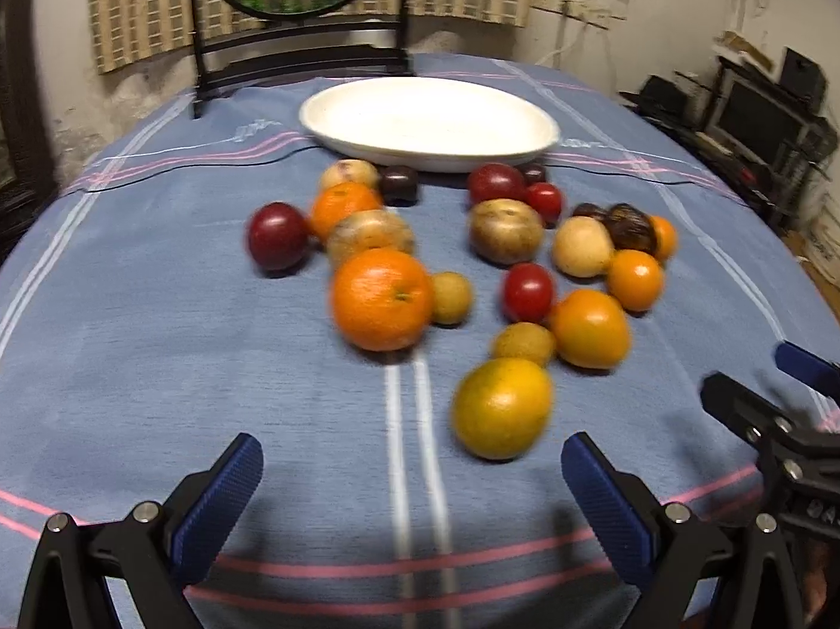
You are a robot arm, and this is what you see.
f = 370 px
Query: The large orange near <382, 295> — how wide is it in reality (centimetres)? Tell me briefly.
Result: The estimated width of the large orange near <382, 295> is 4.3 centimetres.
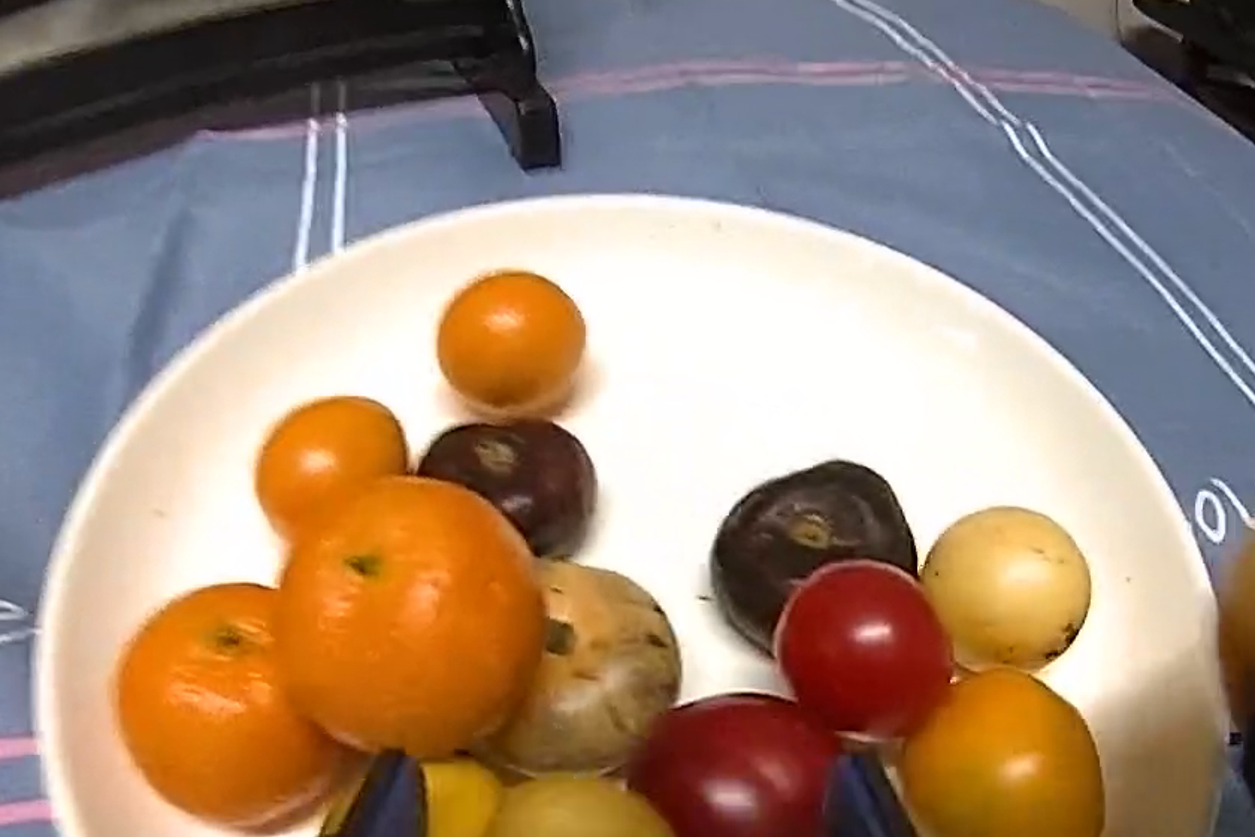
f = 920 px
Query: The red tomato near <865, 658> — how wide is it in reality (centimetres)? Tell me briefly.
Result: The estimated width of the red tomato near <865, 658> is 2.8 centimetres.
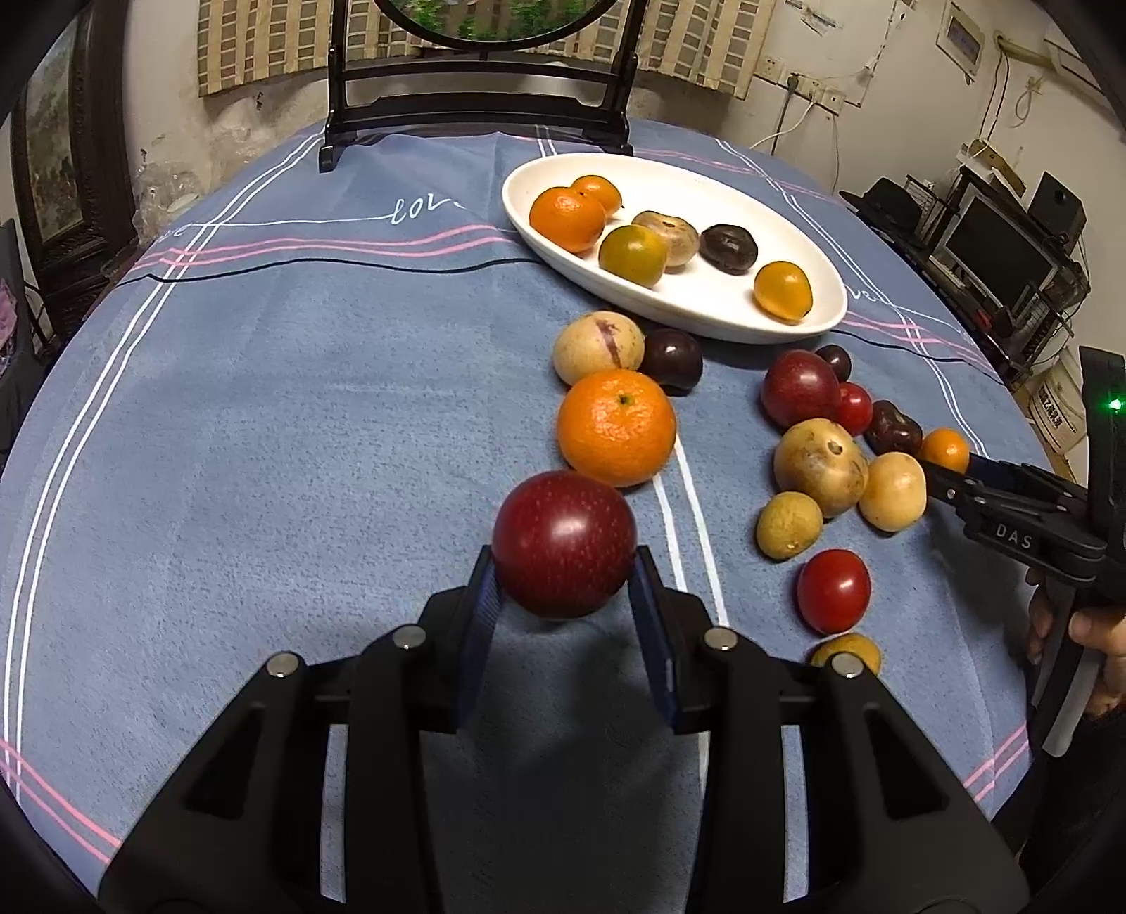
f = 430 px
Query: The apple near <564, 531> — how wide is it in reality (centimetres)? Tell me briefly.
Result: The estimated width of the apple near <564, 531> is 3.6 centimetres.
